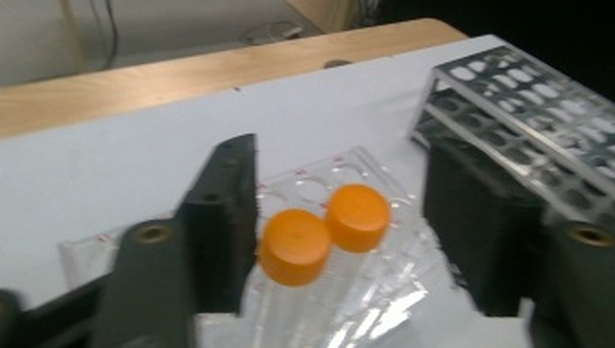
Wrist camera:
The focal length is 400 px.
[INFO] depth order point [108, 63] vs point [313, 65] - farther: Point [108, 63].
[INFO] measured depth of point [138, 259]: 6.6 cm.
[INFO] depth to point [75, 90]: 36.8 cm.
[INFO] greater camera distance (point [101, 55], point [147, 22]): Point [147, 22].
